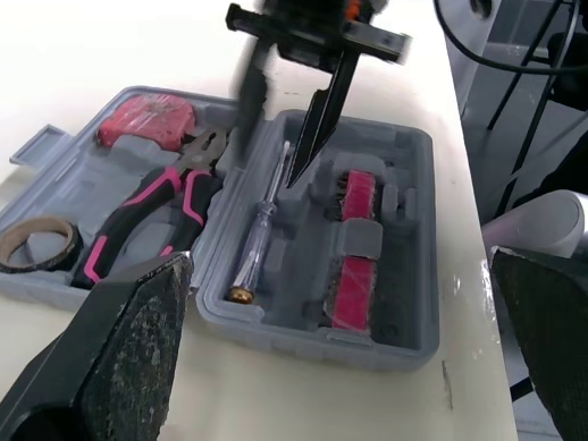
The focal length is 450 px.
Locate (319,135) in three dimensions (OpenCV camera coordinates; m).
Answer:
(0.016, -0.051, 0.268)

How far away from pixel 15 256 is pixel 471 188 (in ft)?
0.91

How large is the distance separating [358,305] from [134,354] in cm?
15.5

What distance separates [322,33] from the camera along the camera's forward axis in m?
0.22

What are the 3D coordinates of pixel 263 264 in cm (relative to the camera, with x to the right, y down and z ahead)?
(-1.5, 2.3, 23.5)

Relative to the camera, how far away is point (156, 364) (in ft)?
0.26

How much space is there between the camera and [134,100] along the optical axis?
325 millimetres

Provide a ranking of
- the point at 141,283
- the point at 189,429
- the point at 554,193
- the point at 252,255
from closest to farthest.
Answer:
1. the point at 141,283
2. the point at 189,429
3. the point at 252,255
4. the point at 554,193

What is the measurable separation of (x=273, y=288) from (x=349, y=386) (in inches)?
2.34

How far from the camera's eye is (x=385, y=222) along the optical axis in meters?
0.27

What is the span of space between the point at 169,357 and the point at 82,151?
0.24 m

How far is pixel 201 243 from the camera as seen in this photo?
0.746ft

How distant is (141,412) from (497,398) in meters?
0.18

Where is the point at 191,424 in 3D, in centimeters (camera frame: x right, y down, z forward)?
(-4.2, 8.4, 18.3)

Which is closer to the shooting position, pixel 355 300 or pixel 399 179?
pixel 355 300

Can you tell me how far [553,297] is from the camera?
7.8 centimetres

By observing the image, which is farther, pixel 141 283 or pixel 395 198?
pixel 395 198

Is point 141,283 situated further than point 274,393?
No

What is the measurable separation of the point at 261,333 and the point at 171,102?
200mm

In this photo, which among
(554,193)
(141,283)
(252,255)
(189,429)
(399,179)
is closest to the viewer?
(141,283)

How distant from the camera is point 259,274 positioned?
0.23m

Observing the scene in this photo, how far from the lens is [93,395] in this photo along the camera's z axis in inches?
2.30

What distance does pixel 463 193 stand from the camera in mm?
301
